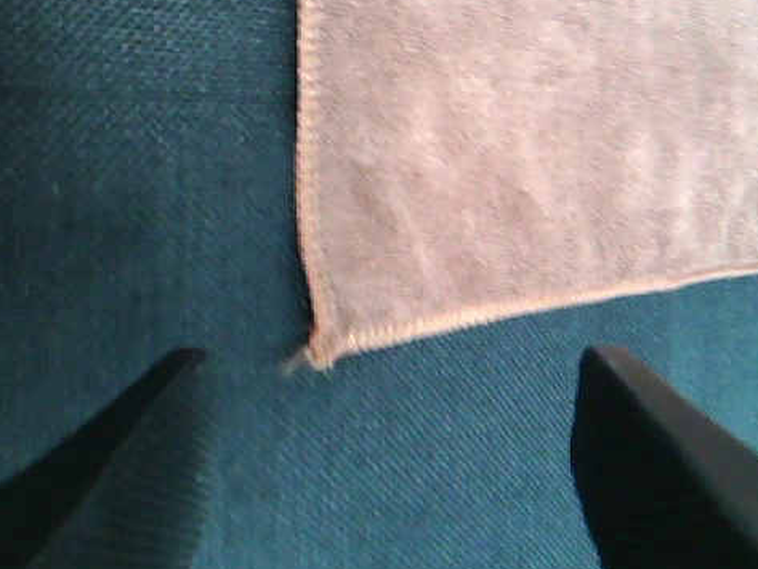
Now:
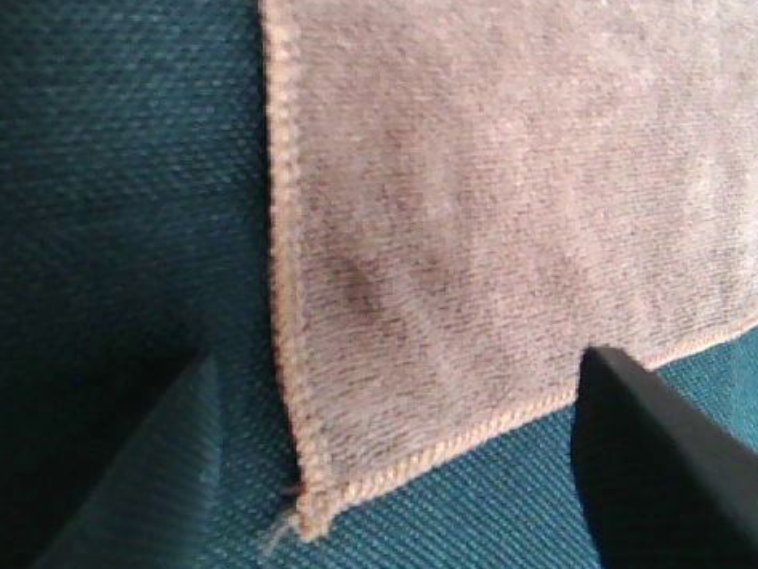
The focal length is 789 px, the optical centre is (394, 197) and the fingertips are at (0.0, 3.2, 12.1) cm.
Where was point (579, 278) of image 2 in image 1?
[535, 211]
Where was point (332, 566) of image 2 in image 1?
[336, 404]
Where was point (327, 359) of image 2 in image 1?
[336, 236]
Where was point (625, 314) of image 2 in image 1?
[574, 248]
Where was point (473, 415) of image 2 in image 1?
[447, 304]
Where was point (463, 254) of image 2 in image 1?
[441, 174]
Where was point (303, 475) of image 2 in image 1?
[315, 318]
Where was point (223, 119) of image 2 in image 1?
[267, 48]
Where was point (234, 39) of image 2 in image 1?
out of view
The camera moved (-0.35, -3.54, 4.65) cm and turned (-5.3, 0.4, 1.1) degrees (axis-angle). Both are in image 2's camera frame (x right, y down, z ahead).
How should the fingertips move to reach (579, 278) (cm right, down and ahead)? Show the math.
Match in image 1: (535, 211)
Lens distortion: small
Without the rotation = (535, 211) rotated by (5.3, -0.4, -1.1) degrees = (529, 135)
Disparity in y = 135 - 278 = -143 px
Pixels from centre = 135 - 197 = -62 px
Depth = (focal length × move down - pixels from centre × move ahead) / disparity = (789 × (-3.54) - (-62) × 4.65) / (-143) = (-2793.06 - (-288.3)) / (-143) = -2504.76 / (-143) = 17.5 cm
Right of the camera = (x - centre x) × depth / focal length = (579 - 394) × 17.5 / 789 = 4.1 cm
Down from the camera = (y - centre y) × depth / focal length = (278 - 197) × 17.5 / 789 = 1.8 cm
Offset = (right, down, depth) - fingertips = (4.1, 1.8, 17.5) - (0.0, 3.2, 12.1) = (4.1, -1.4, 5.4) cm
Would closing now pinch that exact spot? no
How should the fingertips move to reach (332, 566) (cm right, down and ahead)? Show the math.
Match in image 1: (336, 404)
Lens distortion: small
Without the rotation = (336, 404) rotated by (5.3, -0.4, -1.1) degrees = (335, 329)
Disparity in y = 329 - 566 = -237 px
Pixels from centre = 329 - 197 = 132 px
Depth = (focal length × move down - pixels from centre × move ahead) / disparity = (789 × (-3.54) - 132 × 4.65) / (-237) = (-2793.06 - 613.8) / (-237) = -3406.86 / (-237) = 14.4 cm
Right of the camera = (x - centre x) × depth / focal length = (332 - 394) × 14.4 / 789 = -1.1 cm
Down from the camera = (y - centre y) × depth / focal length = (566 - 197) × 14.4 / 789 = 6.7 cm
Offset = (right, down, depth) - fingertips = (-1.1, 6.7, 14.4) - (0.0, 3.2, 12.1) = (-1.1, 3.5, 2.3) cm
Would closing now pinch that exact spot? no
